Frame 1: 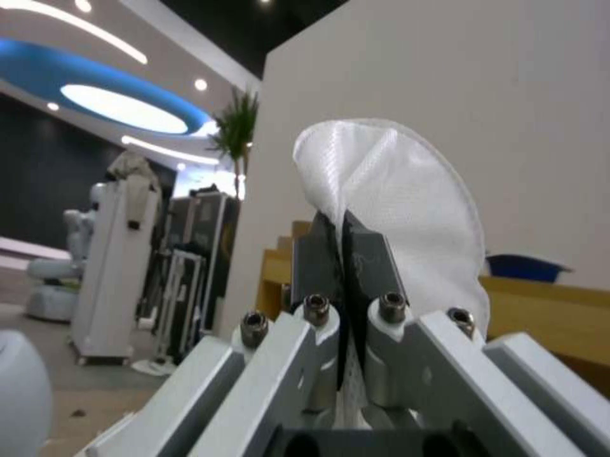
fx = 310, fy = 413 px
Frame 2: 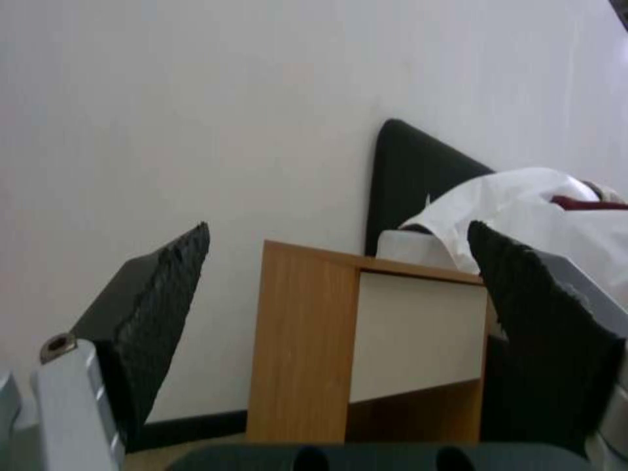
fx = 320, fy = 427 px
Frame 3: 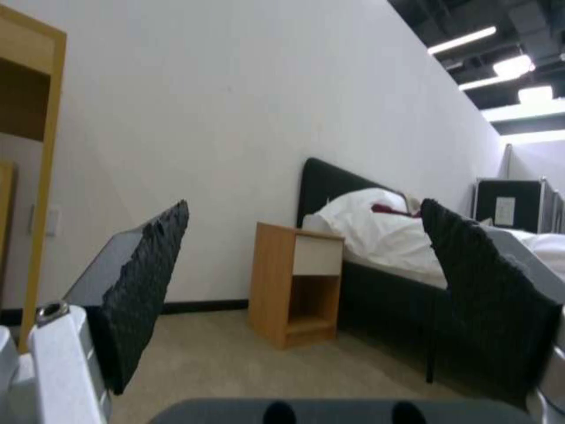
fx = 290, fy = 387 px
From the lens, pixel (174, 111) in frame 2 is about eighty-two centimetres away.
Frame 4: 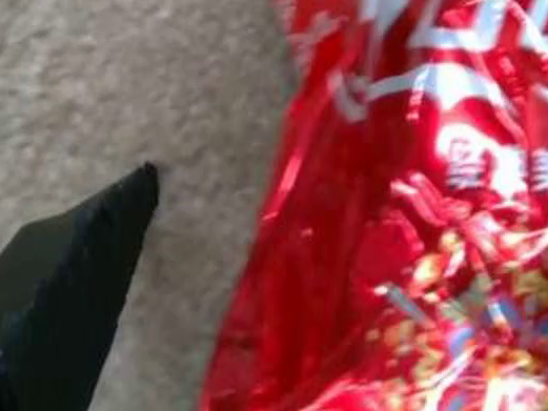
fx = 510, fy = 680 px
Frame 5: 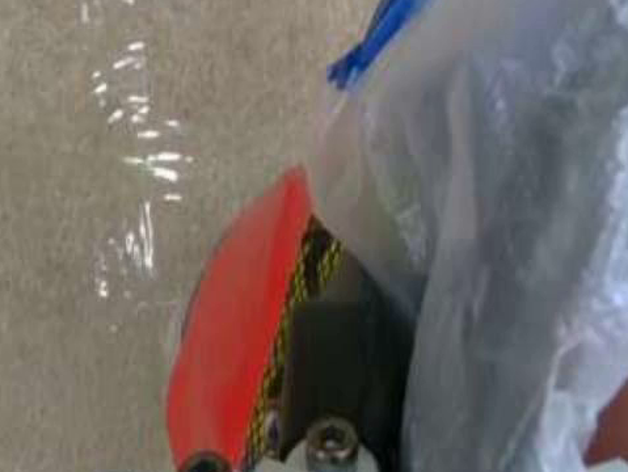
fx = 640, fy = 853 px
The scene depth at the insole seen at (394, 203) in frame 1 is fifteen centimetres.
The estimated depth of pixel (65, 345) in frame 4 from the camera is nine centimetres.
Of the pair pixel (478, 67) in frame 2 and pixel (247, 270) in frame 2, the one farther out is pixel (478, 67) in frame 2.
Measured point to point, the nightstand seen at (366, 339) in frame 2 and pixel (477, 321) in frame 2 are thirty-four centimetres apart.
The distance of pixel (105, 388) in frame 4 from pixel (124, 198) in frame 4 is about four centimetres.
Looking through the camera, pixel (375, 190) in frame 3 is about one hundred eighty-nine centimetres away.
